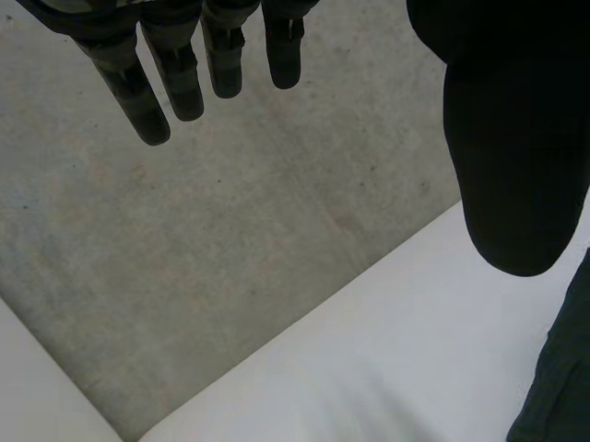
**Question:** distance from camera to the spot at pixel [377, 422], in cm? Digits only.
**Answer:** 37.4

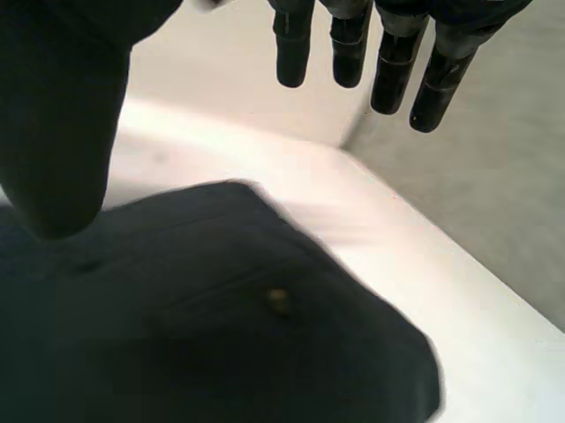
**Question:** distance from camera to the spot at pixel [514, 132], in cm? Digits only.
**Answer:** 64.2

